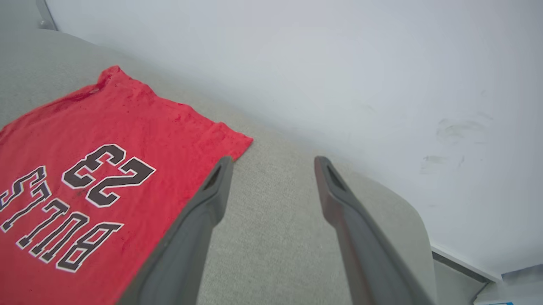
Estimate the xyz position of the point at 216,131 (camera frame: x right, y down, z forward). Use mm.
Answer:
(-102, -36, 399)

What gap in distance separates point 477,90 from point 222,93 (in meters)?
0.614

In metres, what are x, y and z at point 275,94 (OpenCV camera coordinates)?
(0.017, -0.154, 0.570)

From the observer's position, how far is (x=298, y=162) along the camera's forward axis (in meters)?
0.407

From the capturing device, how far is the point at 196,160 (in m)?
0.341

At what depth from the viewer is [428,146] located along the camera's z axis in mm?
493

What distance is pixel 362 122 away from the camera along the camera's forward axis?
522 millimetres

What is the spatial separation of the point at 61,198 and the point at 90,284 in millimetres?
119

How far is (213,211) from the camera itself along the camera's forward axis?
84 mm

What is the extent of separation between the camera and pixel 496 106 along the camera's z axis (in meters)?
0.386

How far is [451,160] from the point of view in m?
0.491

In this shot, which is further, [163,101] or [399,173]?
[399,173]

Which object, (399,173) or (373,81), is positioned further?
(399,173)

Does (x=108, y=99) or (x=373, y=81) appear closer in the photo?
(x=108, y=99)

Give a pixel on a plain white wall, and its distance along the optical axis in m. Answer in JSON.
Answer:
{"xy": [339, 64], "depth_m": 0.459}

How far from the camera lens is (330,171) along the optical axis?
93mm

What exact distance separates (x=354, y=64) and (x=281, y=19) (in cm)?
18.9

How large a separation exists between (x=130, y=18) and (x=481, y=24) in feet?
2.791

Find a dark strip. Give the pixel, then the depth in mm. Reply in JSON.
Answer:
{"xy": [461, 268], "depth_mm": 703}
